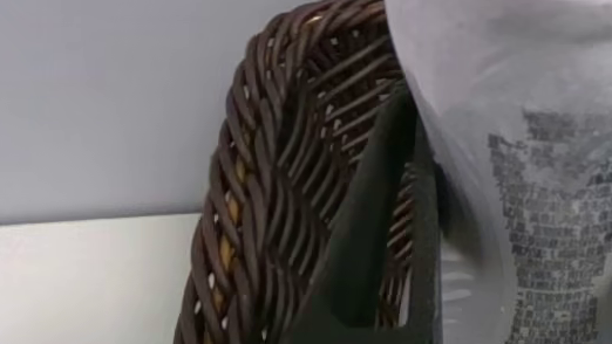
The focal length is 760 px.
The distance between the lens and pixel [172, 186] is 33 centimetres.
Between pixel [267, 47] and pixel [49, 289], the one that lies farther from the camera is pixel [49, 289].
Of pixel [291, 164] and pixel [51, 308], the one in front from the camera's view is pixel [291, 164].
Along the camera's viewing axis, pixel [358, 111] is 24 centimetres out.
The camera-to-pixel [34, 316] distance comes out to 32 centimetres.
